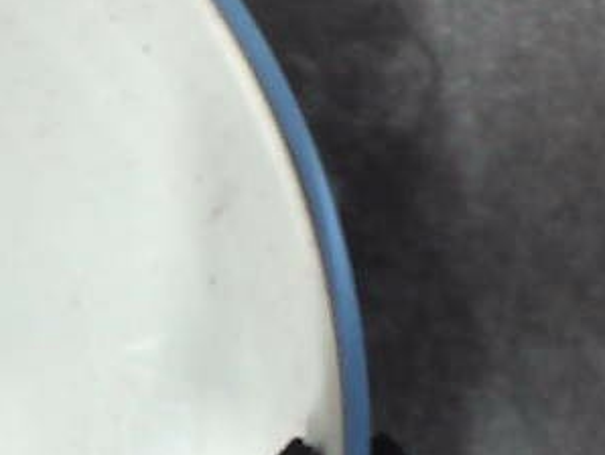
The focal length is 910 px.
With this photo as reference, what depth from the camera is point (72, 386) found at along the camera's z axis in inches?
5.88

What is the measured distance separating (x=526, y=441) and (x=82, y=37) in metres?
0.090

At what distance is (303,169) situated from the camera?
0.384 ft

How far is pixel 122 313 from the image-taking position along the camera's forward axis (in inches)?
5.75

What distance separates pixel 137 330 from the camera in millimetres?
145

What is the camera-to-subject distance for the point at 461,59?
134mm

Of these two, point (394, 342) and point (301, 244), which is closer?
point (301, 244)

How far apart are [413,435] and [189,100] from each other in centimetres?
6.0

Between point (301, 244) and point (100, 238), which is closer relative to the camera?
point (301, 244)

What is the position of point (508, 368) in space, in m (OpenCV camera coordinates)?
(0.030, 0.021, 0.132)

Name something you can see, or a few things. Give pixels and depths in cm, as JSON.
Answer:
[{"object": "blue plate", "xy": [342, 332], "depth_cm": 11.5}]

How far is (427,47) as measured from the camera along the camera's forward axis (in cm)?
13.6

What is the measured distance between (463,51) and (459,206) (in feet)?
0.074

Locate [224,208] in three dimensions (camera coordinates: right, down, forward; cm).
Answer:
(-1.2, -0.3, 13.6)

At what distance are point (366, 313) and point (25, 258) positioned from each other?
0.057 metres

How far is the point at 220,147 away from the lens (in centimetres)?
13.4

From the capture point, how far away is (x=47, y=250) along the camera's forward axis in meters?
0.150
